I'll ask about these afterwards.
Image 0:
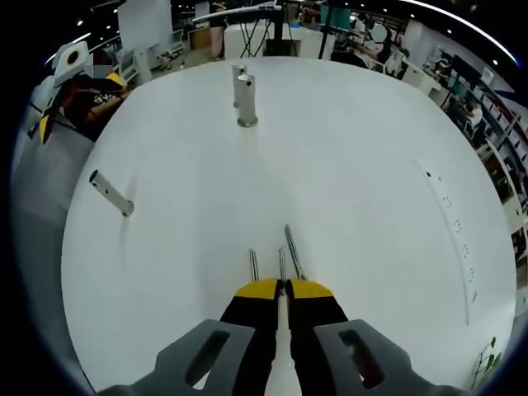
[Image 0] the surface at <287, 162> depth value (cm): 17.7
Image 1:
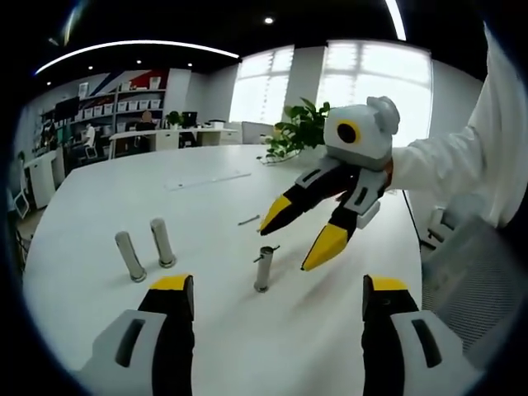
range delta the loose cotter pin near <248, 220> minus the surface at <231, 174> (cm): -24.6
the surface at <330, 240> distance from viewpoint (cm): 14.1
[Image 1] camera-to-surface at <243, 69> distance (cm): 347.6
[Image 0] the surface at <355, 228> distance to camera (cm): 14.6
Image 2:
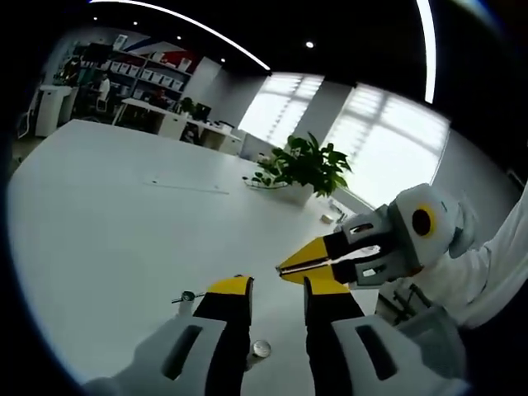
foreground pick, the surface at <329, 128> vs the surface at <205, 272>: surface at <205, 272>
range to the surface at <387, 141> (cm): 207.6
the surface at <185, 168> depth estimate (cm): 57.6
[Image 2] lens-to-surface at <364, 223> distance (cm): 16.0
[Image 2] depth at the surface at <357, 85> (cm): 234.6
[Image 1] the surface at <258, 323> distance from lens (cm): 15.1
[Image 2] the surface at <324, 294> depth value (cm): 8.2
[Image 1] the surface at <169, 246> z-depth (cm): 19.1
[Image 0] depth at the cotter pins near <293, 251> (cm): 13.4
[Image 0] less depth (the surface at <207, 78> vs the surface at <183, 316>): surface at <183, 316>
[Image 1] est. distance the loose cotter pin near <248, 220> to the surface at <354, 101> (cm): 261.1
